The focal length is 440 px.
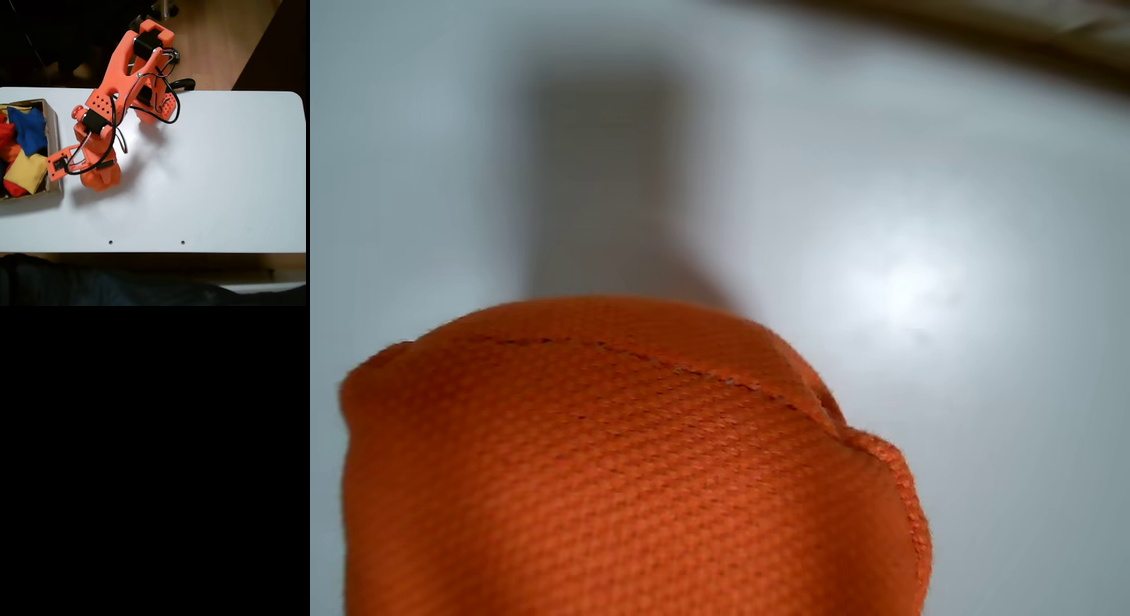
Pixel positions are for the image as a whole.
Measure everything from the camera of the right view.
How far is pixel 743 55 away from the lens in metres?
0.121

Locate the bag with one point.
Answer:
[632,476]

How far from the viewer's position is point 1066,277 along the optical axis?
12.8cm

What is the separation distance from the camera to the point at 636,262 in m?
0.139

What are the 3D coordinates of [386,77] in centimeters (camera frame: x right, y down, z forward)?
(-9.9, -7.1, 13.1)

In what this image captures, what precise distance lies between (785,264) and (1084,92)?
0.296ft

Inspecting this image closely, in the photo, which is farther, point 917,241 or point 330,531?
point 330,531

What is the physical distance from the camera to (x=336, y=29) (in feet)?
0.421

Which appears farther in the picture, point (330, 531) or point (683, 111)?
point (330, 531)

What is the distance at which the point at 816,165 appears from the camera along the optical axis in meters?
0.126

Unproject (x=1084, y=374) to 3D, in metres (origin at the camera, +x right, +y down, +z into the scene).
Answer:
(0.111, 0.018, 0.134)

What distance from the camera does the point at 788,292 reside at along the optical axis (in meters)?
0.136

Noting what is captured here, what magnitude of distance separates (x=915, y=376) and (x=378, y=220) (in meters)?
0.178

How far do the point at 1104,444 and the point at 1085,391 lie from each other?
2.0 cm

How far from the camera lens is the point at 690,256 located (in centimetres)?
13.7

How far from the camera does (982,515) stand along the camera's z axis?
0.149 m

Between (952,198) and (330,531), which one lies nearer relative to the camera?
(952,198)

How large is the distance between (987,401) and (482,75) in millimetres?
180
